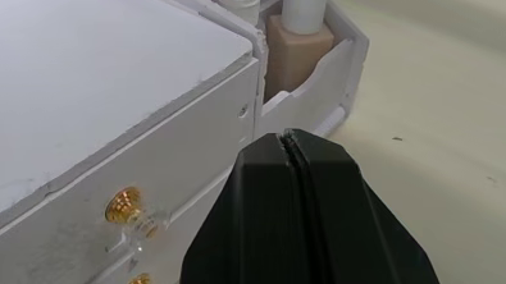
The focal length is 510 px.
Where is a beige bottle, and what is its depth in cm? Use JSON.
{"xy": [299, 39], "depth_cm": 28.9}
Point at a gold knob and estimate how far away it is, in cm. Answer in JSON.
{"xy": [123, 209], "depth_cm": 16.9}
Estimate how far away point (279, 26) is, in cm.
28.9
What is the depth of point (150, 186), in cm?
17.7
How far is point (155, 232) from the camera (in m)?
0.192
